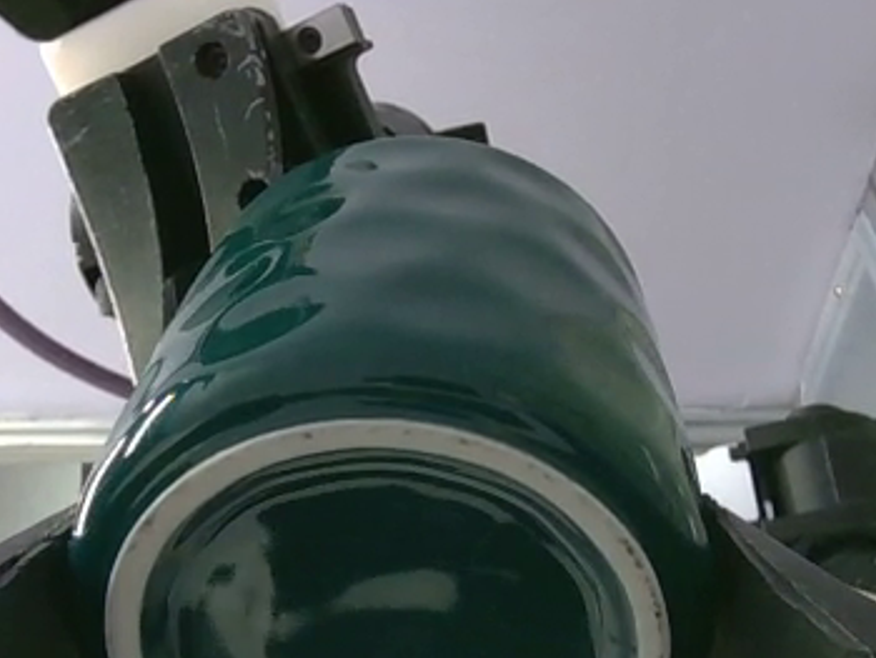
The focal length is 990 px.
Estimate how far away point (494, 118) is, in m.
0.68
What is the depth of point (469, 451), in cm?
10.9
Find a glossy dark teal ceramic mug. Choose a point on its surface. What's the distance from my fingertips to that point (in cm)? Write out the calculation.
Where the fingertips would meet: pixel (399, 520), depth ≈ 14.9 cm
Glossy dark teal ceramic mug: pixel (391, 554), depth ≈ 11.6 cm
Ahead = object depth − fingertip depth = 11.6 − 14.9 = -3.3 cm
Right of the fingertips ≈ 0.0 cm
Down from the fingertips ≈ 0.0 cm
Total distance = √(ahead² + right² + down²) = √((-3.3)² + 0.0² + 0.0²) = 3.3 cm
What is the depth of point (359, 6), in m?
0.62
